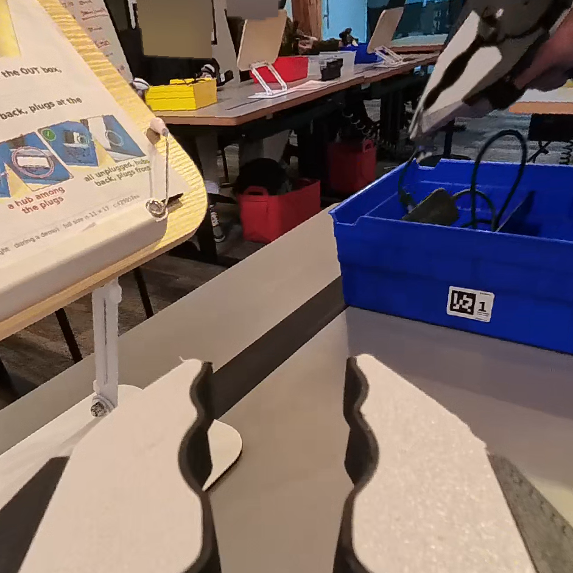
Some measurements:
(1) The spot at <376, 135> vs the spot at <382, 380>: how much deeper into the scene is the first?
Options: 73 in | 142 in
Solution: 142 in
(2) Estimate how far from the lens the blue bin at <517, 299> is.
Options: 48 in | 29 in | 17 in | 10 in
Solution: 17 in
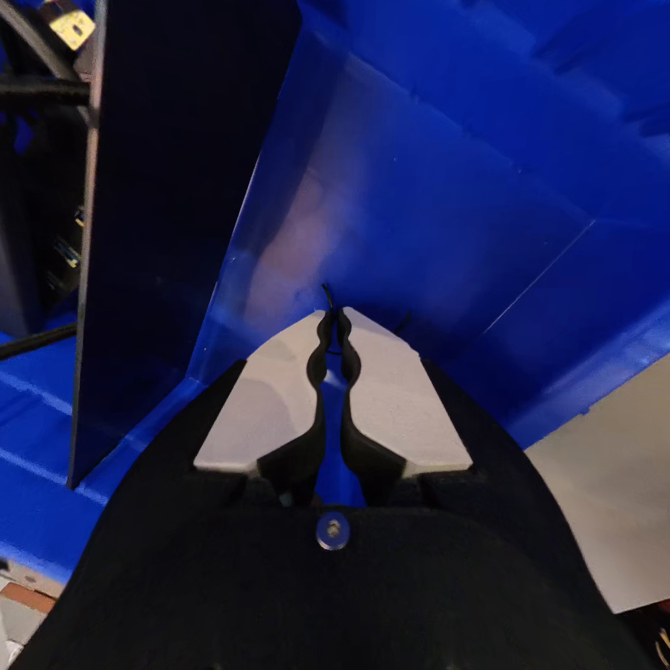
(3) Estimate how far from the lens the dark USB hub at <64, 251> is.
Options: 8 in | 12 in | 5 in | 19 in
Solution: 5 in
